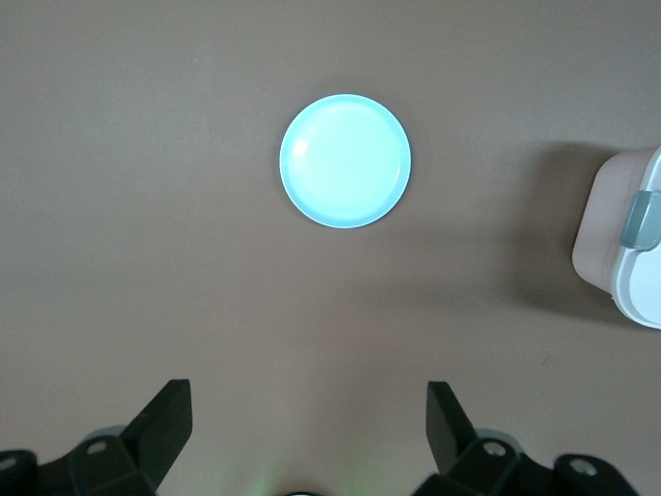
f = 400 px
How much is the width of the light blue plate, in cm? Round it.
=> 19 cm.
